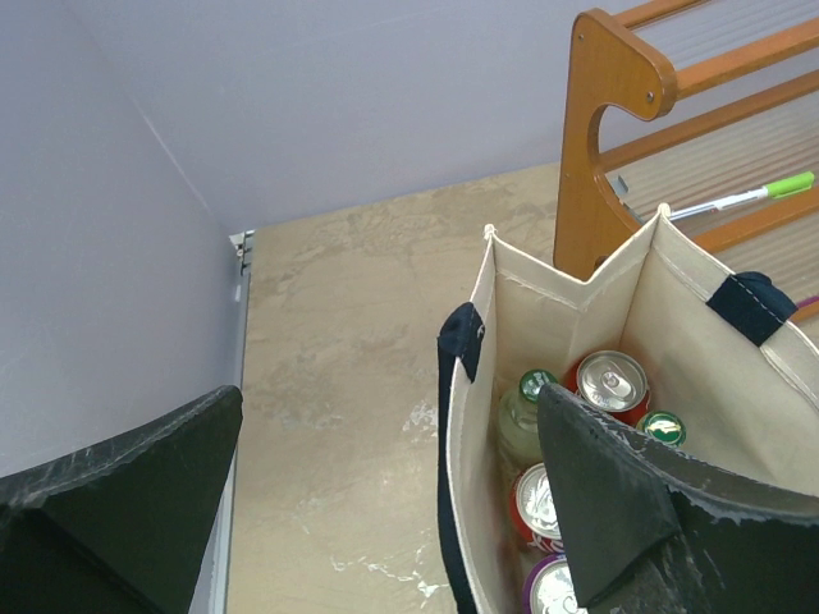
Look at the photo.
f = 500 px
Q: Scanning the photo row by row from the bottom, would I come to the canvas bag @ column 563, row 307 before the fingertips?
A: No.
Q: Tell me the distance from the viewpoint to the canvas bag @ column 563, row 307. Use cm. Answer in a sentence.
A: Measured from the camera, the canvas bag @ column 563, row 307 is 32.2 cm away.
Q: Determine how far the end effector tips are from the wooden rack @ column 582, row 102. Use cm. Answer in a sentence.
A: The wooden rack @ column 582, row 102 is located 34.6 cm from the end effector's fingertips.
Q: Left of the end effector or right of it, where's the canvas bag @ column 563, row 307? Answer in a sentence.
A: To grasp the canvas bag @ column 563, row 307, the jaws have to slide right.
